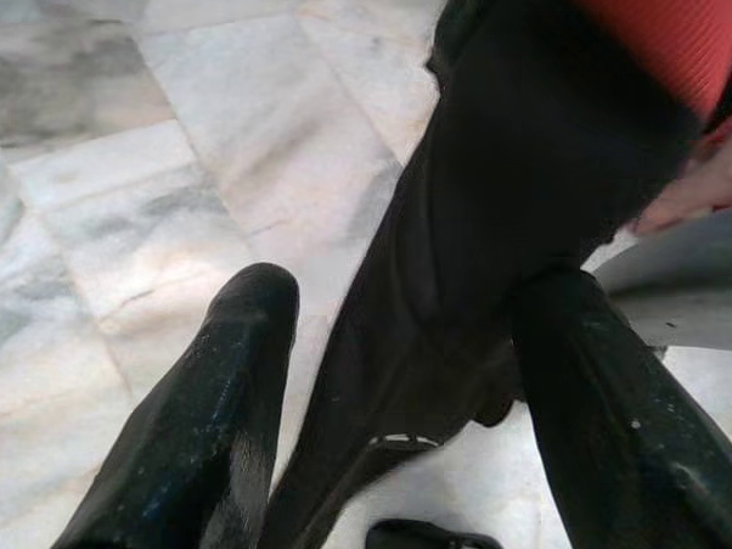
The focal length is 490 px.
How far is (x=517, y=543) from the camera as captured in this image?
0.660 metres

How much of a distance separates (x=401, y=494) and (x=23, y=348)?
613 millimetres

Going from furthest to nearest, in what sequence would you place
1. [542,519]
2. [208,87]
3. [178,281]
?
1. [208,87]
2. [178,281]
3. [542,519]

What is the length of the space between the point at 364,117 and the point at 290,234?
0.933 ft

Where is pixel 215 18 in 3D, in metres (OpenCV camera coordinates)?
(-0.309, -0.527, 1.010)

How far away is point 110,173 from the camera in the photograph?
0.872 meters

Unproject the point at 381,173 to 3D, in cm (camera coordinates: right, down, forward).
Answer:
(3.0, -18.3, 89.6)

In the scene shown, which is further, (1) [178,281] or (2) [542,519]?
(1) [178,281]

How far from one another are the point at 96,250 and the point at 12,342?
0.609 ft

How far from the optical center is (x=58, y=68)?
0.952 meters

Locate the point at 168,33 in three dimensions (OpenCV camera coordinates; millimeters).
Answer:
(-399, -488, 991)

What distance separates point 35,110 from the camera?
918 mm

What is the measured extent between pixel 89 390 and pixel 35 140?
19.22 inches

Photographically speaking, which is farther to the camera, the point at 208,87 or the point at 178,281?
the point at 208,87

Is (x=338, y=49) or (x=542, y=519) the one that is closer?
(x=542, y=519)

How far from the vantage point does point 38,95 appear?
3.048ft

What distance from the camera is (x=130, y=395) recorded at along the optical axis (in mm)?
731

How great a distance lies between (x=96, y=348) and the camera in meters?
0.754

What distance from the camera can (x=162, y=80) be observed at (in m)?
0.948

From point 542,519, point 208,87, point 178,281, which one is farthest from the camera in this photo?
point 208,87

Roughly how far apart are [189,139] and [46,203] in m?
0.267

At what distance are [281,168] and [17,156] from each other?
47.8 cm

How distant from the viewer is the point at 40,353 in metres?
0.747
